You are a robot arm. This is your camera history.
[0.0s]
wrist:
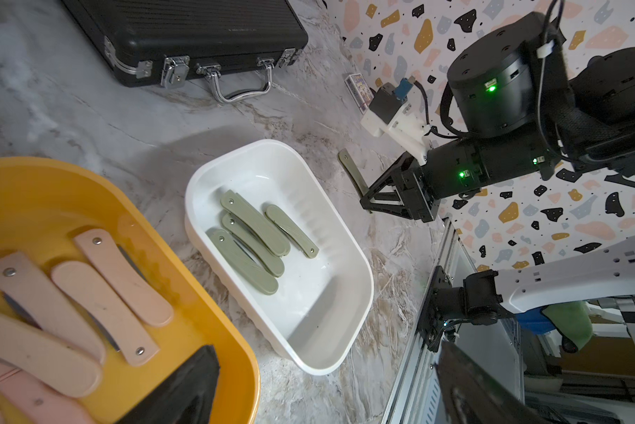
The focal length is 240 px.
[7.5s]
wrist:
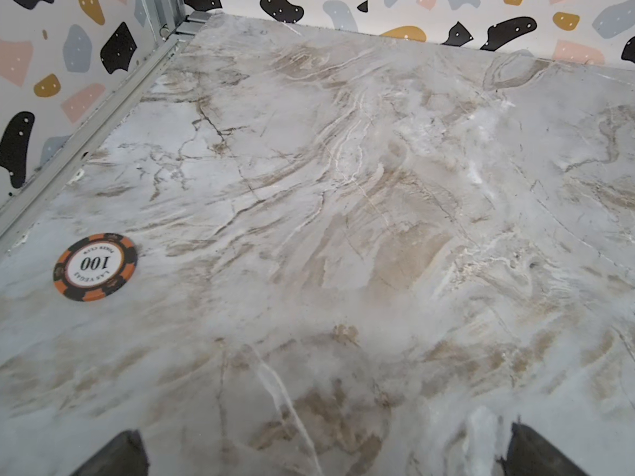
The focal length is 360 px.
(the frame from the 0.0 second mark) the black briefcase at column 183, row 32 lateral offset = Left: 0.15 m
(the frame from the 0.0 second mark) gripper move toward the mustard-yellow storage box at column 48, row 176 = Left: 0.19 m; up: 0.04 m; forward: 0.10 m
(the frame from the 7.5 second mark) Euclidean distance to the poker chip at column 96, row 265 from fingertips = 0.16 m
